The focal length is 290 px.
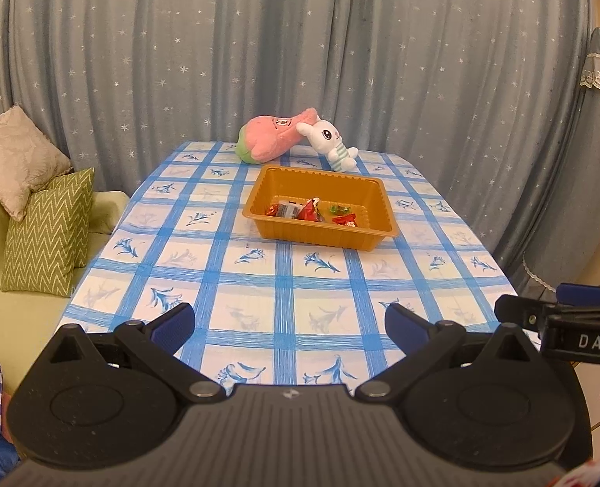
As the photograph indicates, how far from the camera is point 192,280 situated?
0.431 metres

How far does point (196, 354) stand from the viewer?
0.330 meters

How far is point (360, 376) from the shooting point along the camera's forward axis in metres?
0.330

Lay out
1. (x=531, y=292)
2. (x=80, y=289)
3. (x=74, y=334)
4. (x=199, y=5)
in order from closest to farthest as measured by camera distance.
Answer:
(x=74, y=334) → (x=80, y=289) → (x=199, y=5) → (x=531, y=292)

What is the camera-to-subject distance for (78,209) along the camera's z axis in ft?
2.569

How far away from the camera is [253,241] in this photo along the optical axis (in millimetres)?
526

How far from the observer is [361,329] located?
0.392 metres

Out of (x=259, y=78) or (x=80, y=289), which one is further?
(x=259, y=78)

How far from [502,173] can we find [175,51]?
144.1cm

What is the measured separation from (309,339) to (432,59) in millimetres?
1036

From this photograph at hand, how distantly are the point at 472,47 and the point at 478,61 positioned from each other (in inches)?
3.21

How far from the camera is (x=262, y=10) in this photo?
0.718 meters

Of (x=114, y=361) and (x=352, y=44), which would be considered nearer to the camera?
(x=114, y=361)

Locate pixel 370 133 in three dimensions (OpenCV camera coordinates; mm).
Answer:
(254, -393, 974)

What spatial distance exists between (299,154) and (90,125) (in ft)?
2.875

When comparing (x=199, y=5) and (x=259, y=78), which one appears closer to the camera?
(x=199, y=5)

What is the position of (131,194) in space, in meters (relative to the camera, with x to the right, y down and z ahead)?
(-0.710, -0.203, 1.068)

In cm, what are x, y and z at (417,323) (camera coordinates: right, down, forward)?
(4.6, 3.1, 10.4)

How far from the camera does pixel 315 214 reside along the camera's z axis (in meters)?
0.543

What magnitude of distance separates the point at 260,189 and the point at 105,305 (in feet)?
1.165

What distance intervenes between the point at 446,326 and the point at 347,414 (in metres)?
0.056

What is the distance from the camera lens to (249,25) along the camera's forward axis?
744mm

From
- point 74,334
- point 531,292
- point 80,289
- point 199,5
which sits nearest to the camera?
point 74,334
